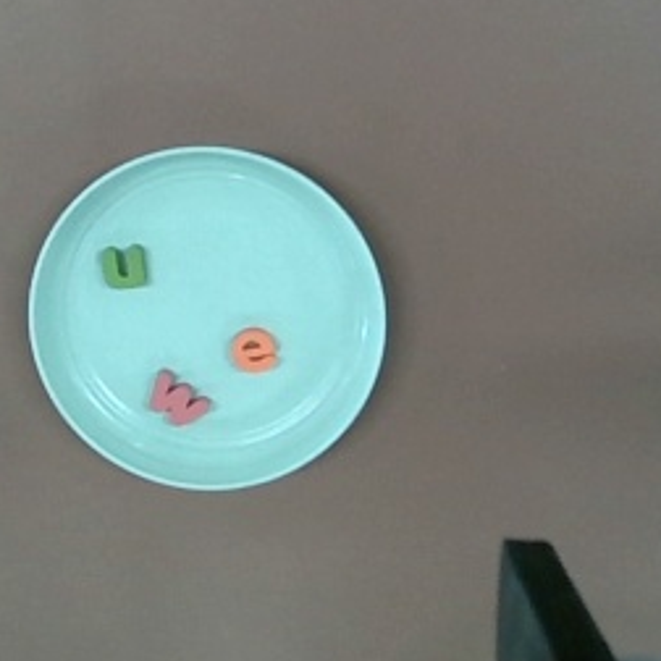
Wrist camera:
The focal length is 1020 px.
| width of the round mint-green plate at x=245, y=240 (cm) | 19.8 |
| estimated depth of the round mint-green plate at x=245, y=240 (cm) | 57.3 |
